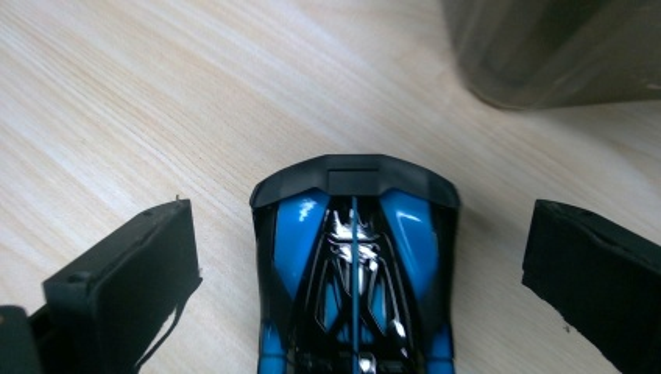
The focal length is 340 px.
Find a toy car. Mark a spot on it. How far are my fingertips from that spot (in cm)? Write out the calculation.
Where the fingertips would meet: pixel (356, 206), depth: about 11.2 cm
Toy car: pixel (354, 214), depth: about 9.1 cm
Forward = object depth - fingertip depth = 9.1 - 11.2 = -2.1 cm
Right of the fingertips: about -0.2 cm
Down from the fingertips: about 0.1 cm
Total distance = sqrt(forward^2 + right^2 + down^2) = sqrt((-2.1)^2 + (-0.2)^2 + 0.1^2) = 2.1 cm
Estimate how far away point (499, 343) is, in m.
0.127
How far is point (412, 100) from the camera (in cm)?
15.6
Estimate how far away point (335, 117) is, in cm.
15.6
